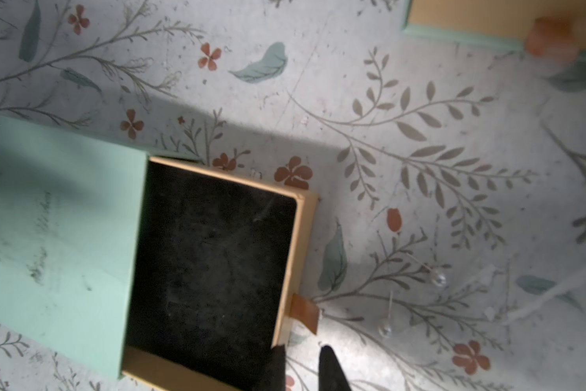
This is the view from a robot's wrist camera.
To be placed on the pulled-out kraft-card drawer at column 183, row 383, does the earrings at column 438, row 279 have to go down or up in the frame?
down
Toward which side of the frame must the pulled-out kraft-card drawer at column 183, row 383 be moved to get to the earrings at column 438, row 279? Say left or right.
right
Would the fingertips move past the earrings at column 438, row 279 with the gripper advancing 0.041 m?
yes
